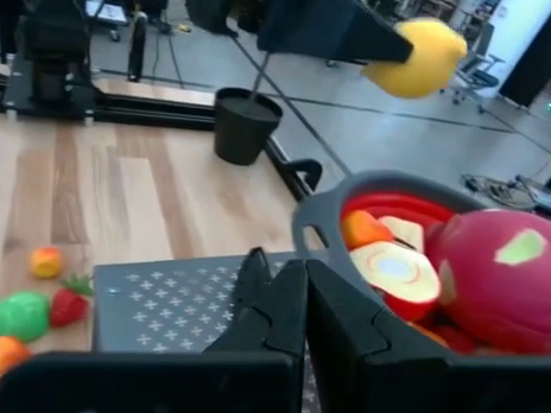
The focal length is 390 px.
As for point (403, 42) and point (213, 221), the farther away is point (213, 221).
Given point (306, 88) and point (84, 158), the farther one from the lens is point (306, 88).
As far as I can tell, point (304, 189) is 65.7cm from the camera.
Point (293, 296) is at a depth of 7.9cm.
